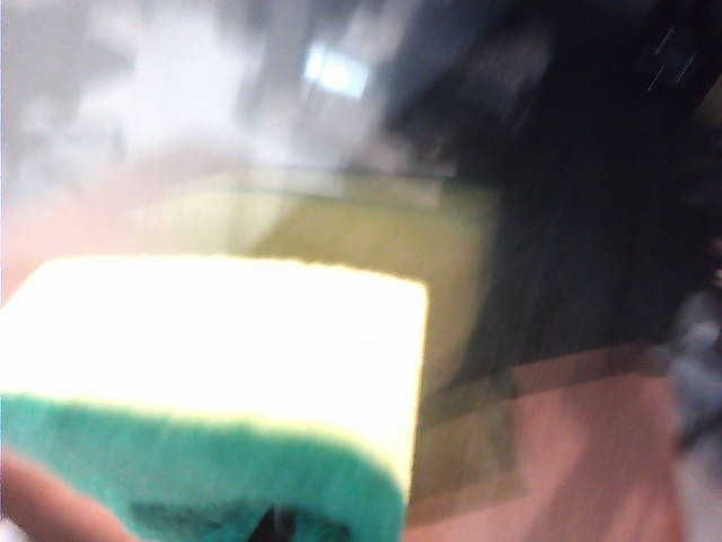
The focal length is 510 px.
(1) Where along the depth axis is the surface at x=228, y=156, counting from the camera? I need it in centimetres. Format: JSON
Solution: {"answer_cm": 71.6}
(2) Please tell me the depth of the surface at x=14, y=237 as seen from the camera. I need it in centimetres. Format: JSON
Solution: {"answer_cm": 53.5}
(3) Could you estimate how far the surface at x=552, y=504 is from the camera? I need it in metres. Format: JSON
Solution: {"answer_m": 0.476}
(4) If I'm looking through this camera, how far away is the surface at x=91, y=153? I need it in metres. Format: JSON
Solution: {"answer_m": 0.650}
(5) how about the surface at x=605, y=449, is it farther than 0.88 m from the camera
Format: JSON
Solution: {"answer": false}
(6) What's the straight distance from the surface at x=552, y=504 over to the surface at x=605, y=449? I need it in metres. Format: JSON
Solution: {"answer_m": 0.100}
